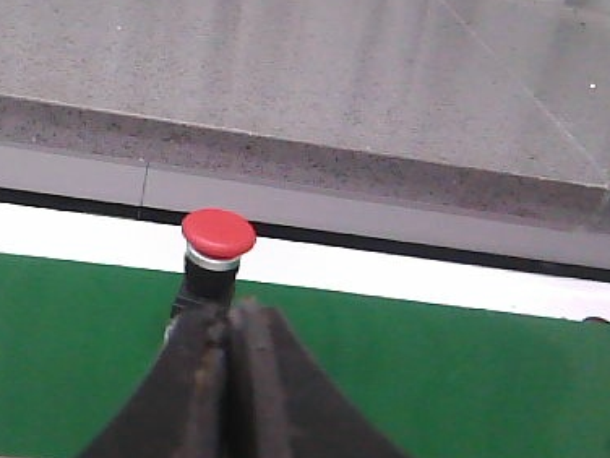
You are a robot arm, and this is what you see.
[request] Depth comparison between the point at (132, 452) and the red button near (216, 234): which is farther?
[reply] The red button near (216, 234) is deeper.
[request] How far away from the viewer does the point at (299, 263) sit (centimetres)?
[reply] Maybe 65 cm.
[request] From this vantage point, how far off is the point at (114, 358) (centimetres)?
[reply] 41 cm or so.
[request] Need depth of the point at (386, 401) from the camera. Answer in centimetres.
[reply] 43 cm.
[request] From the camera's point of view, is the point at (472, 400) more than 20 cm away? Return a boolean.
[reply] true
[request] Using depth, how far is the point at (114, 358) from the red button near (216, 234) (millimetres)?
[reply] Somewhere around 92 mm.
